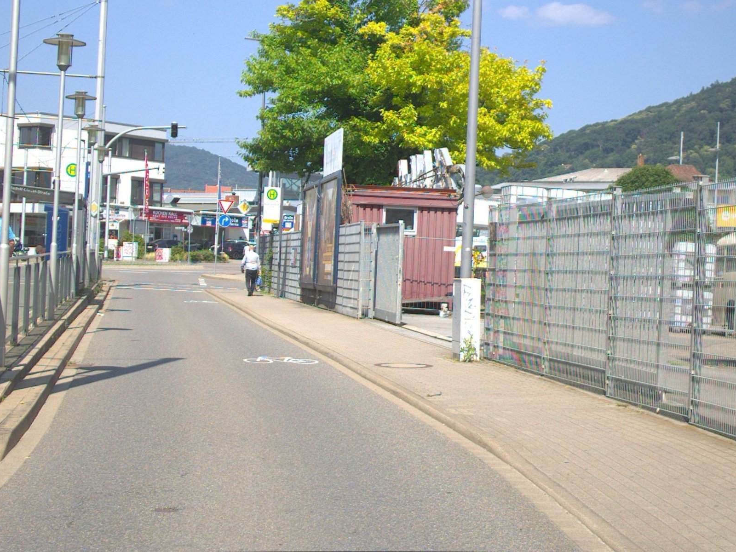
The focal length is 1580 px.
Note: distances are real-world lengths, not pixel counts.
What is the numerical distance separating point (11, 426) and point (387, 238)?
22232mm

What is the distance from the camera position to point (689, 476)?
34.8 feet

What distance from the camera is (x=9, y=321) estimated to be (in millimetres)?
15309

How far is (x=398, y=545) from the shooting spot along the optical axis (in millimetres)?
8070

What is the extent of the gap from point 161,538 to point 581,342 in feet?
32.2

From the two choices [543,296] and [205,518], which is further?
[543,296]

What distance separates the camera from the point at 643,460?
1134 cm

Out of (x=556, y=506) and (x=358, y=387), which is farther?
(x=358, y=387)

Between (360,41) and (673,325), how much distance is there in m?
40.6

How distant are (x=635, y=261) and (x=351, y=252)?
2146cm

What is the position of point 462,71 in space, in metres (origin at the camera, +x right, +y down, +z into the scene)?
(3.03, -6.57, 50.89)

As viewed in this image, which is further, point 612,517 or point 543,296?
point 543,296

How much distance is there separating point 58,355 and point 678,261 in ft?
25.6

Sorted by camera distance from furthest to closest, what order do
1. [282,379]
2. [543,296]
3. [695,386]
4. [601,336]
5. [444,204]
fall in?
[444,204]
[543,296]
[282,379]
[601,336]
[695,386]

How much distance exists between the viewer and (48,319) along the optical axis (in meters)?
22.4

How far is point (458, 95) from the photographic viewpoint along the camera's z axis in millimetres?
50901

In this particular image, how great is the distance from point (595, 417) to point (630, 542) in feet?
19.3

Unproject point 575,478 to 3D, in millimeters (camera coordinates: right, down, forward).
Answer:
(1394, 1354, 10623)

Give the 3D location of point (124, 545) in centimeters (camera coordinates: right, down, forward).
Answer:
(-123, 136, 796)

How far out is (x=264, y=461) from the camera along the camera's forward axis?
435 inches

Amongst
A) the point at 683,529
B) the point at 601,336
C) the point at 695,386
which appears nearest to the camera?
the point at 683,529

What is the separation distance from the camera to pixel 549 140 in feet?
175

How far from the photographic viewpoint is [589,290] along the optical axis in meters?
17.2
